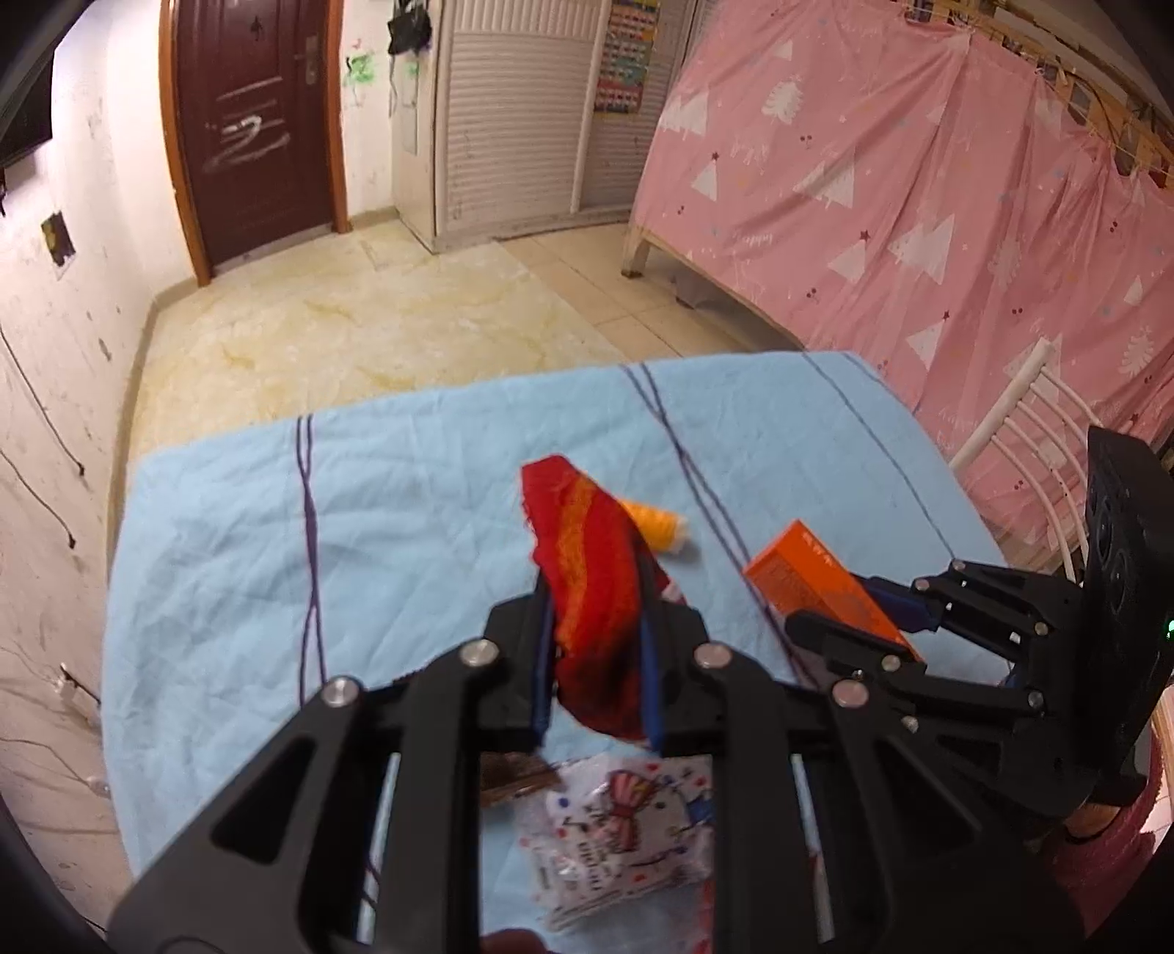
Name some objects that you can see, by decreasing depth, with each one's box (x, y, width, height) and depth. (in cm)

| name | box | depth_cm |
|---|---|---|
| white cabinet | [393, 0, 314, 250] | 162.4 |
| yellow bottle | [619, 499, 70, 54] | 20.4 |
| brown plastic wrapper | [480, 754, 79, 54] | 12.7 |

